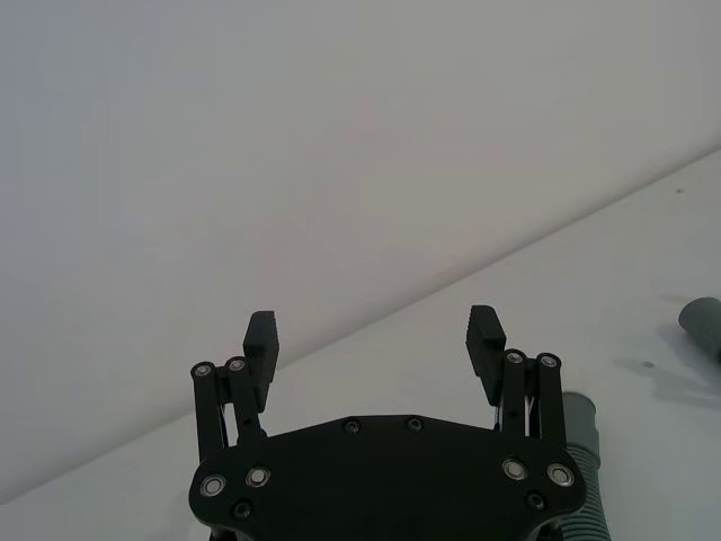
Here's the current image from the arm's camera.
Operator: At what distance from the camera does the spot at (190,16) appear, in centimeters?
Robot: ~24.8 cm
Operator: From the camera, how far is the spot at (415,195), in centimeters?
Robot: ~37.0 cm
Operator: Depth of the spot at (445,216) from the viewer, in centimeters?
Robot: ~39.5 cm
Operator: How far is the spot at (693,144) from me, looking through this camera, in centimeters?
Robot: ~52.5 cm
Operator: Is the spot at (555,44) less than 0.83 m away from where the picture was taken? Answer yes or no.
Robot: Yes
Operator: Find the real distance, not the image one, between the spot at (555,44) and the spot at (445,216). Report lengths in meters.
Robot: ~0.183 m
